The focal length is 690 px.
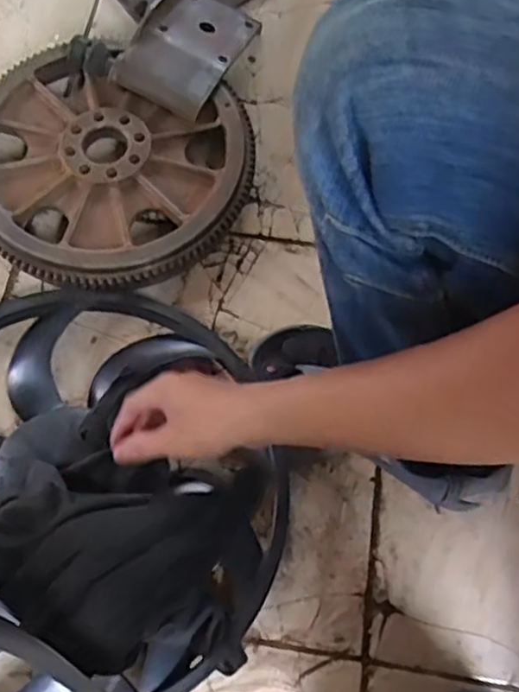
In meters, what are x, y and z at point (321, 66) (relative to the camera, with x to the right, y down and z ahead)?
(0.028, -0.126, 0.311)

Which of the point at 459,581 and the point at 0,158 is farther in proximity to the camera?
the point at 0,158

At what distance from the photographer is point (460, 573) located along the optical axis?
64.7cm

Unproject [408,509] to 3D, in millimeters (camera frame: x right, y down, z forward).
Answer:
(138, 153, 665)

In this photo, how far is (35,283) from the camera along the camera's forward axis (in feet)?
2.323

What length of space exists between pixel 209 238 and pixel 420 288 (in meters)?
0.377

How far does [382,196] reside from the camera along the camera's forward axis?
1.090ft

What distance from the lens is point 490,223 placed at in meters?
0.322

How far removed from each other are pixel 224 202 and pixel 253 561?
354mm

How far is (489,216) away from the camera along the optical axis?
319mm

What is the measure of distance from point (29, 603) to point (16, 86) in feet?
1.822

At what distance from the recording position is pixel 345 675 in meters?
0.605

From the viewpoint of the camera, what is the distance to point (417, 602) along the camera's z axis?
2.081 feet

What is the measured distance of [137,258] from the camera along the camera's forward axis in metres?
0.692

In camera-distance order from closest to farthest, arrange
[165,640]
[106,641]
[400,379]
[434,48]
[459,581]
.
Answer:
[434,48], [400,379], [106,641], [165,640], [459,581]

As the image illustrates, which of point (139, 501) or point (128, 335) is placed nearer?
point (139, 501)

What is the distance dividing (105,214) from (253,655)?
0.449m

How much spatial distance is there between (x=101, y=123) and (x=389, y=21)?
20.58 inches

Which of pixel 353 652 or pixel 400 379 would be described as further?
pixel 353 652

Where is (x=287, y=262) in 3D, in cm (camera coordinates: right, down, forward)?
(3.0, -9.1, 75.1)

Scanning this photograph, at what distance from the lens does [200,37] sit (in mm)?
793

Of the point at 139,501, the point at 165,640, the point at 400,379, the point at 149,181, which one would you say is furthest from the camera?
the point at 149,181

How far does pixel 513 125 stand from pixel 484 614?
48.1 centimetres
